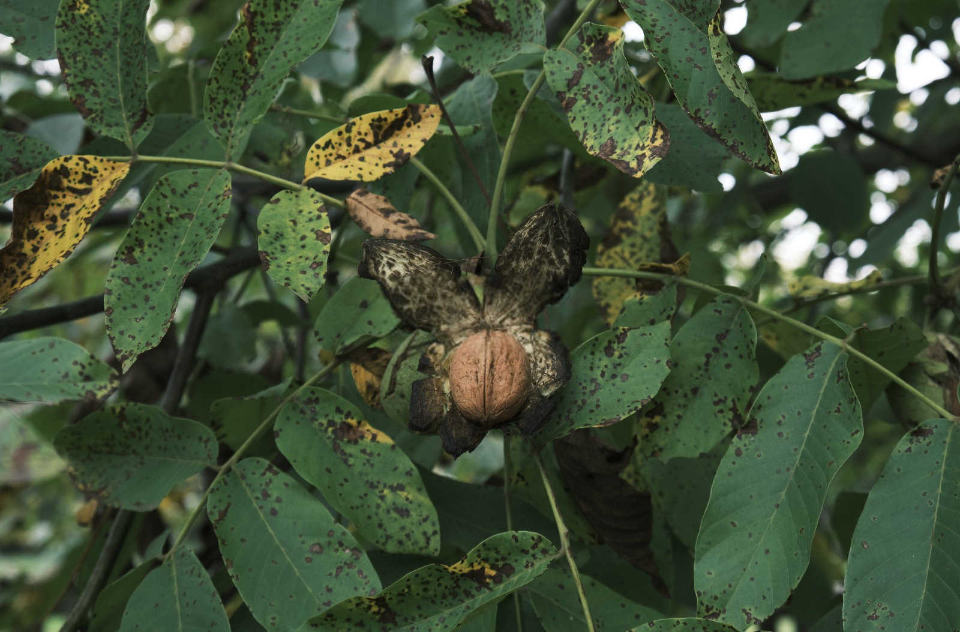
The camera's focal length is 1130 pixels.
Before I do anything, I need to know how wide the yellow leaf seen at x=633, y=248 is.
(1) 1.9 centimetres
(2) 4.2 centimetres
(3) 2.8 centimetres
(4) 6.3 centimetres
(2)
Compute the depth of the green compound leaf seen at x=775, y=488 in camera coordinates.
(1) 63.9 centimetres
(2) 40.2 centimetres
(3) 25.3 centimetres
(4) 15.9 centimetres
(2)
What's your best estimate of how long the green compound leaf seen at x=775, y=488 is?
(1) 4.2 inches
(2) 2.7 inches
(1)
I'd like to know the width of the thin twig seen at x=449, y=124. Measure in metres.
0.002 metres
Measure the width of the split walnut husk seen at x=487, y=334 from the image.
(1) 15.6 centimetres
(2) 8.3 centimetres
(2)
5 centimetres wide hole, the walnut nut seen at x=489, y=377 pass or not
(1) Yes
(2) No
(1)
